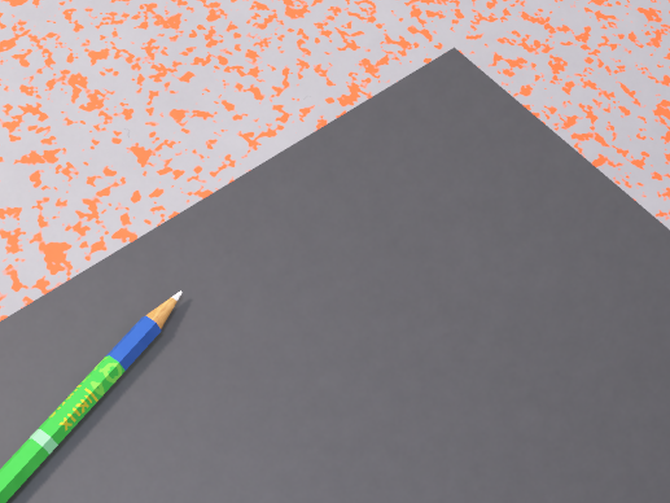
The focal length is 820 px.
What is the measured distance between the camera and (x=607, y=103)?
16.64 inches

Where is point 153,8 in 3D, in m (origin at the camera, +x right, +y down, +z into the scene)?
(-0.092, -0.123, 0.415)

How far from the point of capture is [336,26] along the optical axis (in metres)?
0.43

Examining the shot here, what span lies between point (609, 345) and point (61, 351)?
223 millimetres

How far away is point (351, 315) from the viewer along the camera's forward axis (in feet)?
1.10

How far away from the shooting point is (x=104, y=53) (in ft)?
1.29

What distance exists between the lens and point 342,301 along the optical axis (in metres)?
0.34

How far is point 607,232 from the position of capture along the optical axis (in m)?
0.38

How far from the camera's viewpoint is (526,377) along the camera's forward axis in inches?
13.01

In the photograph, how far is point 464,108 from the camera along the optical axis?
1.330 feet

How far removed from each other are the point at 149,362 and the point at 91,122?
0.407 ft

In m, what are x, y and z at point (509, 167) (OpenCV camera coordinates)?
(0.083, -0.039, 0.389)
